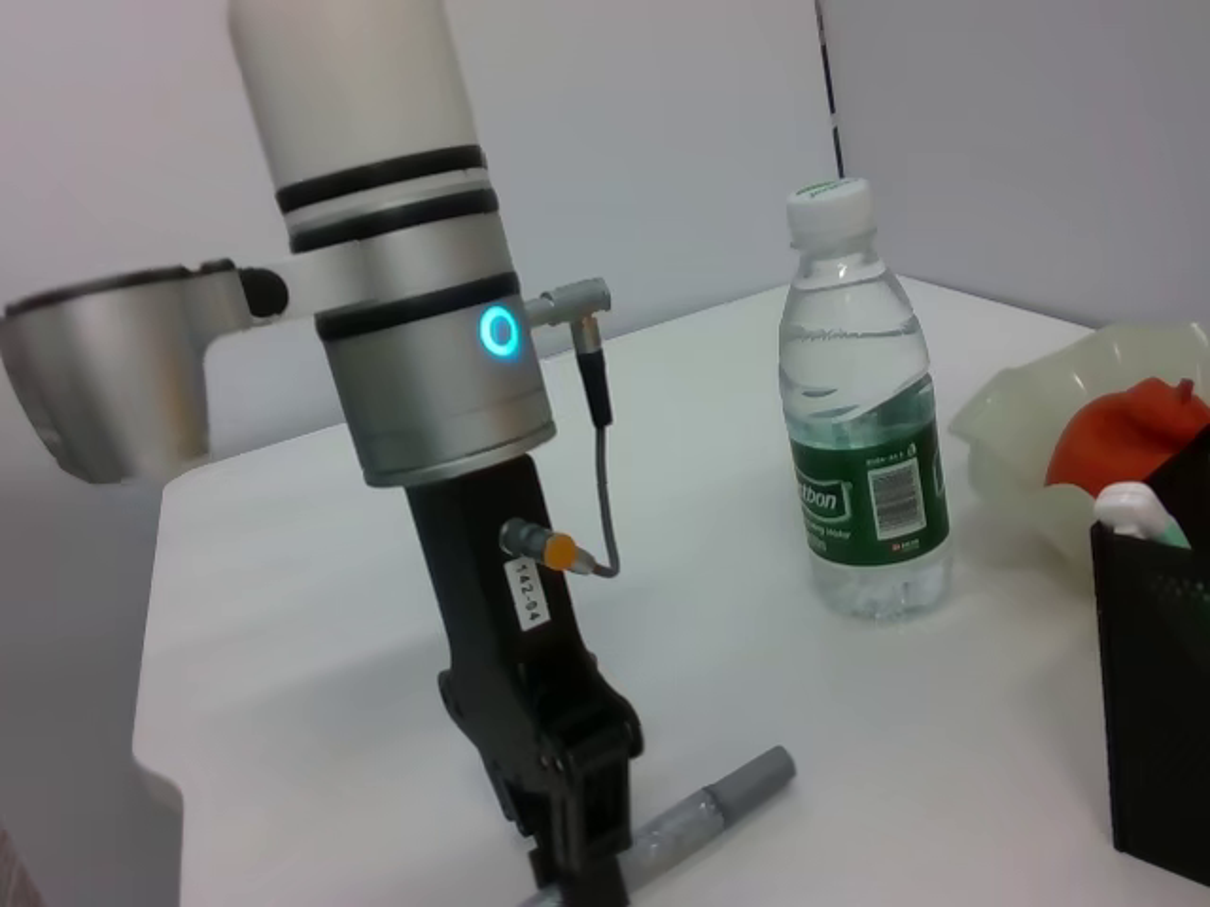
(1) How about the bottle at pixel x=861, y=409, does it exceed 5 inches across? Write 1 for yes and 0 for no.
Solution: 0
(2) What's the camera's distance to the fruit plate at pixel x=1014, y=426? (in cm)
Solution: 53.3
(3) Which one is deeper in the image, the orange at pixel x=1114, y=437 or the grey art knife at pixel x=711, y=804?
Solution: orange
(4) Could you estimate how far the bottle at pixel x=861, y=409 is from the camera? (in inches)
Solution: 17.5
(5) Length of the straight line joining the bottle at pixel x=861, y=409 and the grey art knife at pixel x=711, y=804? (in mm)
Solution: 161
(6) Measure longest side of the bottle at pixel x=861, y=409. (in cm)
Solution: 17.9
